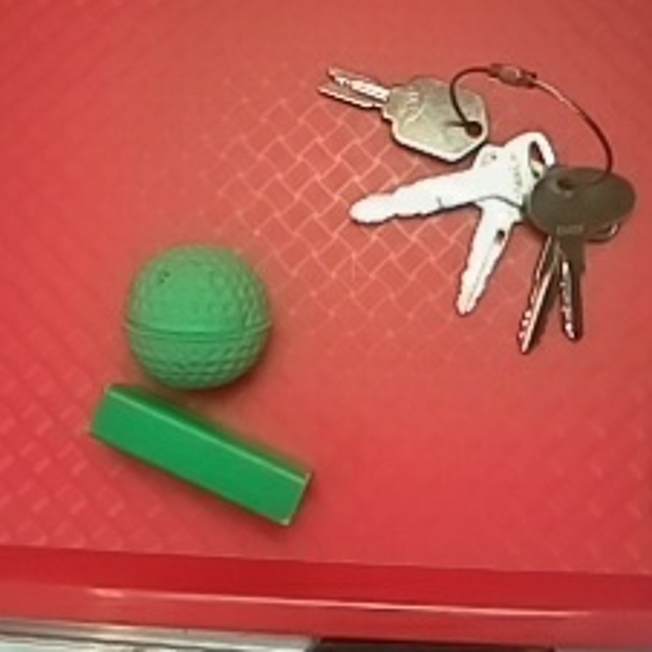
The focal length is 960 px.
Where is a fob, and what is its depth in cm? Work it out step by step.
Pixel: (581, 203)
Opposite edges: (522, 350), (594, 167)
Apparent size = √((594 - 522)² + (350 - 167)²) = 197 px
Actual size ≈ 6.5 cm
Distance = focal length · actual size / apparent size = 960 · 6.5 / 197 = 31.7 cm
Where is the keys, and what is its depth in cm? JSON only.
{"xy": [491, 186], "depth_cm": 31.5}
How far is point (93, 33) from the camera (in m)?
0.328
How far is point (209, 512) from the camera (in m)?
0.314
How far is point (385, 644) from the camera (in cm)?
29.3
